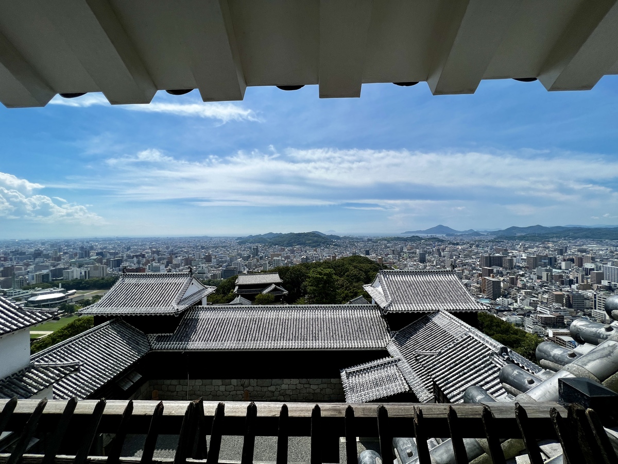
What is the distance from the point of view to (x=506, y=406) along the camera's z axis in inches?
52.1

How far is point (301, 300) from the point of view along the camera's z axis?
3031 cm

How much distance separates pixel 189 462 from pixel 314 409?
1.90ft

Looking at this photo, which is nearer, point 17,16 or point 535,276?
point 17,16

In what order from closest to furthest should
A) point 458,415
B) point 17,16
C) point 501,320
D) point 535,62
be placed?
point 458,415, point 17,16, point 535,62, point 501,320

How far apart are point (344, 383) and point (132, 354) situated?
764cm

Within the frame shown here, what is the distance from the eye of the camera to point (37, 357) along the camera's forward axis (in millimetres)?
8102

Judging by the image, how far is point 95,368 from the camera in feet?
28.0

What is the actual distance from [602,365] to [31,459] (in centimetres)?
283

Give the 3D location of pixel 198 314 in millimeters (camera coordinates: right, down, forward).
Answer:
(-5304, 3950, 13320)

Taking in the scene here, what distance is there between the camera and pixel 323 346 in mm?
11141

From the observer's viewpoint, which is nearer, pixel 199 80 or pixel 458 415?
pixel 458 415

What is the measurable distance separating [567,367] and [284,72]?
2.41m

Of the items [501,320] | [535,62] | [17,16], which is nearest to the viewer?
[17,16]

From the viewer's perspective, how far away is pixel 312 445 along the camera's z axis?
1.20m

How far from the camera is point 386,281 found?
528 inches

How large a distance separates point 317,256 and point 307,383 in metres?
64.3

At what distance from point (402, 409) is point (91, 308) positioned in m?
14.9

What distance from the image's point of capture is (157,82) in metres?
1.89

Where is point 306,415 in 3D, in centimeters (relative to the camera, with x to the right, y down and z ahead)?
(-1, 86, 130)

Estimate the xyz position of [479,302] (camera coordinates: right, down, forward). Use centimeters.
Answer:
(731, 301, 1193)

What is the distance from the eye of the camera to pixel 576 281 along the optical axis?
37469 mm

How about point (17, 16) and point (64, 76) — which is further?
point (64, 76)
